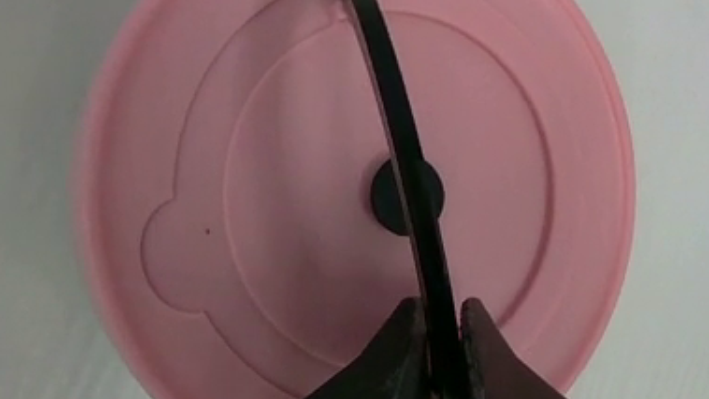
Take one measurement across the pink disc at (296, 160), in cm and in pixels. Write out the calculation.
True size ≈ 11.1 cm
Opposite edges: (75, 192), (623, 114)
Apparent size = √((623 − 75)² + (192 − 114)²) = 554 px
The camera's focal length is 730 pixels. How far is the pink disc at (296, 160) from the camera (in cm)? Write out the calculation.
Depth = focal length × true size ÷ apparent size = 730 × 11.1 ÷ 554 = 14.6 cm
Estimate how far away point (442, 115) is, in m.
0.154
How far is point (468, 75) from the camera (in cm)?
15.5
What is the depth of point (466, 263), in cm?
15.5
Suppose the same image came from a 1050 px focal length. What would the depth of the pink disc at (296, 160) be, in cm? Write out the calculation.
Depth = focal length × true size ÷ apparent size = 1050 × 11.1 ÷ 554 = 21.0 cm
